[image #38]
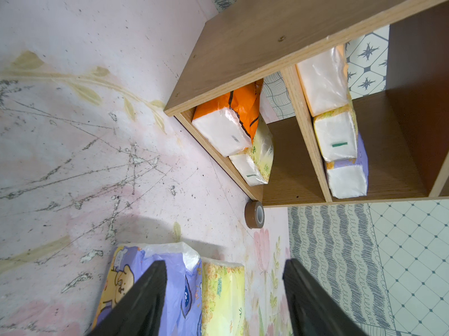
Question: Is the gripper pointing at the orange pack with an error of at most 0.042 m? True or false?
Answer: True

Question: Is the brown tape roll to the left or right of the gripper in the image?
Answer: Right

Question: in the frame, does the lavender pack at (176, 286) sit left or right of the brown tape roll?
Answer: Left

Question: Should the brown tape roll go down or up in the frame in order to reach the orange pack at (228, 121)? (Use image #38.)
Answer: Up

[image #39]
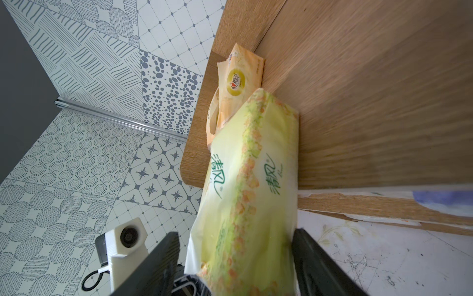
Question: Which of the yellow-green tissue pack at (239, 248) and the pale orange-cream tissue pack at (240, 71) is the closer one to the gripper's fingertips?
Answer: The yellow-green tissue pack

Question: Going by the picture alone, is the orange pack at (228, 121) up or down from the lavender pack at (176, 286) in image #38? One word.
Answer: Up

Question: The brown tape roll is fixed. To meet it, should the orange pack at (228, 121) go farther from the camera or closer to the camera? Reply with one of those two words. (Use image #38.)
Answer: Farther

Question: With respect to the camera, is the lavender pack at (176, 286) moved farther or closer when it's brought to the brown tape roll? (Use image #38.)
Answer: Farther

